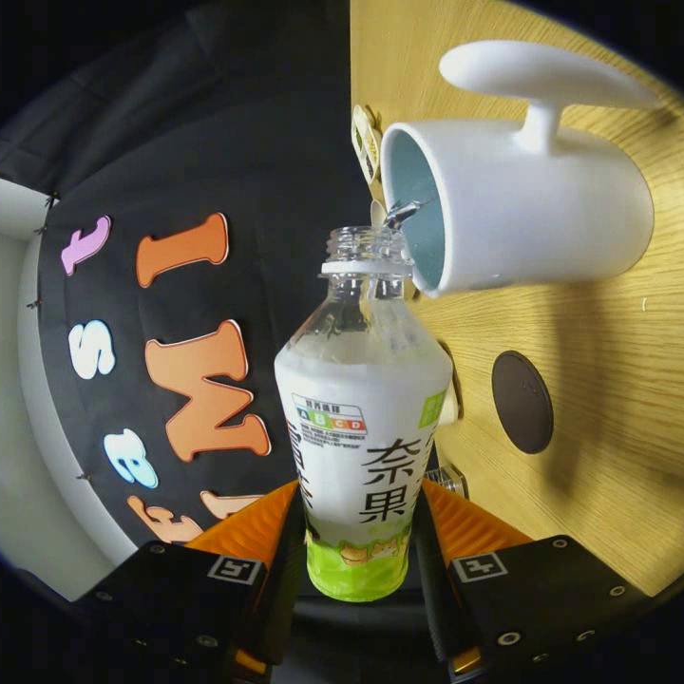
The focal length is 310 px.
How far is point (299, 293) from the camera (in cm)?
60.6
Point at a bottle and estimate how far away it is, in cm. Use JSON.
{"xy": [362, 362], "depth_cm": 8.1}
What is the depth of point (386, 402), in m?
0.081
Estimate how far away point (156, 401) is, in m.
0.618
